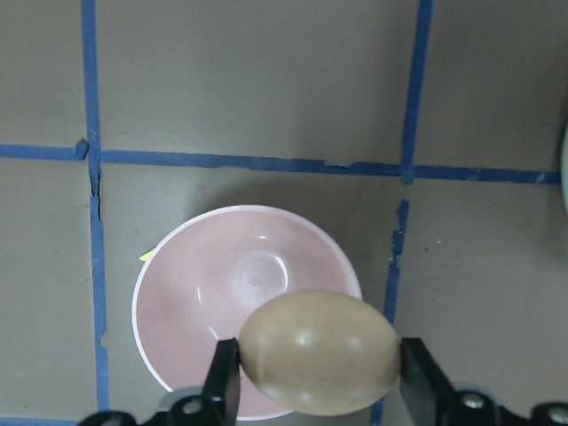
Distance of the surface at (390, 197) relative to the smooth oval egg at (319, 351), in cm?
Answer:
20.4 centimeters
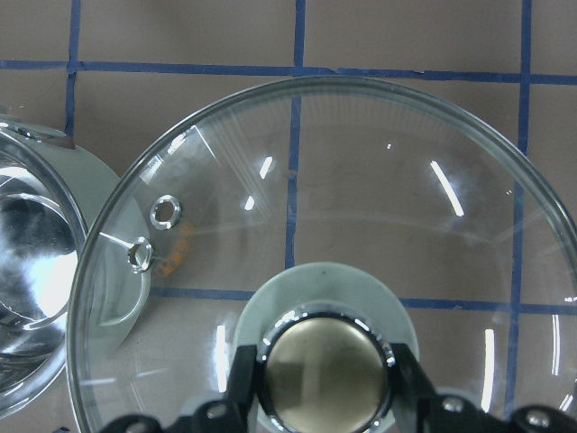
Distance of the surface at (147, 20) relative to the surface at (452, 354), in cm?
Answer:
47.2 centimeters
